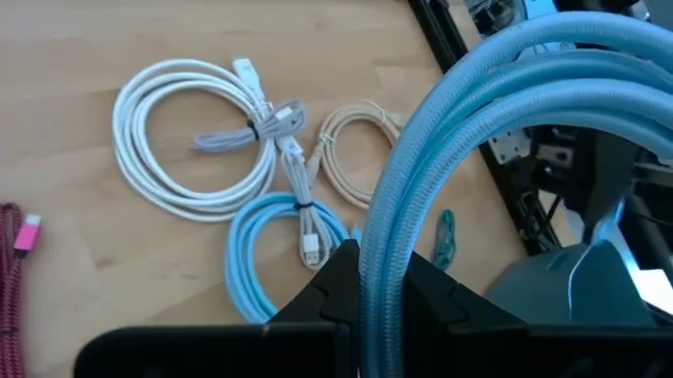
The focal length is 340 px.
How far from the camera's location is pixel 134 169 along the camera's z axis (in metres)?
0.267

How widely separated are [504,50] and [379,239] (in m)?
0.057

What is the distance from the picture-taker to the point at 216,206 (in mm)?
300

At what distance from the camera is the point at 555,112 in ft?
0.294

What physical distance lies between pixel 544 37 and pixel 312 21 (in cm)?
40.6

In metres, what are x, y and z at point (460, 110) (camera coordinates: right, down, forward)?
(0.031, -0.021, 0.086)

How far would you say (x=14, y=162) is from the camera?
239 millimetres

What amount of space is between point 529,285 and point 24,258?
1.587 feet

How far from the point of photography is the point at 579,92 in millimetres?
87

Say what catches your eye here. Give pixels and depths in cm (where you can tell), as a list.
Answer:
- smaller light blue coil [284, 252]: 33.0 cm
- strands [442, 147]
- white coiled cable [195, 137]
- cream coiled cable [352, 147]

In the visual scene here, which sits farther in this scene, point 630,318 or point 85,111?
point 630,318

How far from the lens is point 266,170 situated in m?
0.328

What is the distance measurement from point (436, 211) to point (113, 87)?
0.390 m

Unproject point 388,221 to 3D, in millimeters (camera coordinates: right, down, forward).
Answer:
(12, 7, 82)

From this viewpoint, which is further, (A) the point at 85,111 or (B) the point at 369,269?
(A) the point at 85,111

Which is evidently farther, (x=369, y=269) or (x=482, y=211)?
(x=482, y=211)

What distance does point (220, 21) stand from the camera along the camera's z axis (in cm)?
36.3

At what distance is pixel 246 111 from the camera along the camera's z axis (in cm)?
34.3
